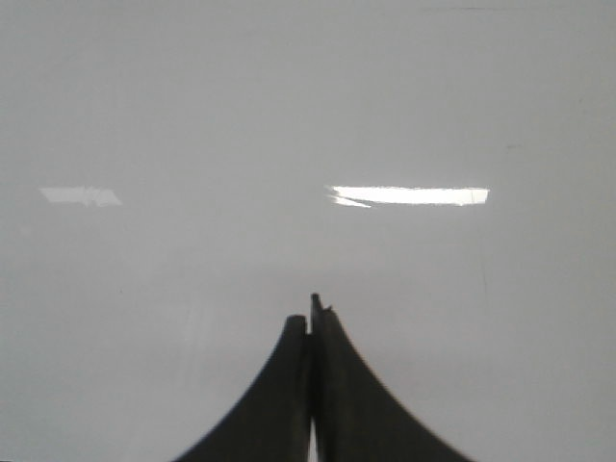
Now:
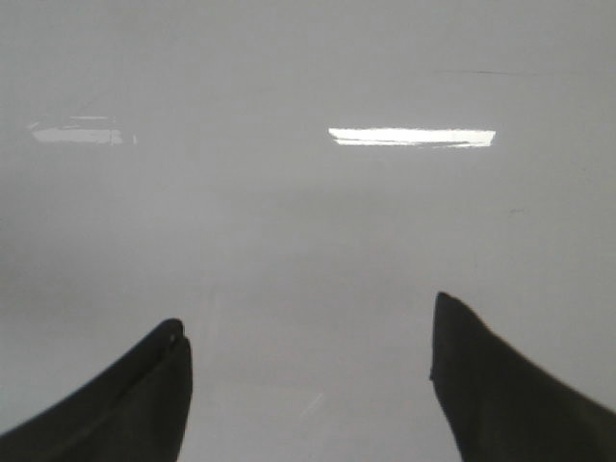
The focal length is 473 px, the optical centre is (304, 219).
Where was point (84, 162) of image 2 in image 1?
[63, 113]
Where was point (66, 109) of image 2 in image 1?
[49, 60]
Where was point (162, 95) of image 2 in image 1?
[146, 43]
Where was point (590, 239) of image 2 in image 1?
[593, 172]
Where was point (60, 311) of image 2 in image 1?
[27, 274]
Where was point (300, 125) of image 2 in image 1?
[287, 67]
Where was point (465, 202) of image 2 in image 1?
[459, 139]
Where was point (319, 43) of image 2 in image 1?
out of view
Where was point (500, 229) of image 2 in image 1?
[498, 166]
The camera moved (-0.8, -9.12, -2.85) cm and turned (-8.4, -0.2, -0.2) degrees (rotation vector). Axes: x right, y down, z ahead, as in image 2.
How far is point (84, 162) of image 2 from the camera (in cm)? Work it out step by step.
In image 1: (63, 113)
Lens distortion: small
Corrected for the turn = (63, 113) rotated by (8.4, 0.2, 0.2) degrees = (55, 37)
Shift in y = 37 − 162 = -125 px
Pixels from centre = 37 − 219 = -182 px
Depth = (focal length × move down − pixels from centre × move ahead) / shift = (473 × (-9.12) − (-182) × (-2.85)) / (-125) = (-4313.76 − 518.7) / (-125) = -4832.46 / (-125) = 38.7 cm
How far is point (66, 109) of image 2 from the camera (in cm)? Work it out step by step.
In image 1: (49, 60)
Lens distortion: small
Corrected for the turn = (49, 60) rotated by (8.4, 0.2, 0.2) degrees = (36, -22)
Shift in y = -22 − 109 = -131 px
Pixels from centre = -22 − 219 = -241 px
Depth = (focal length × move down − pixels from centre × move ahead) / shift = (473 × (-9.12) − (-241) × (-2.85)) / (-131) = (-4313.76 − 686.85) / (-131) = -5000.61 / (-131) = 38.2 cm
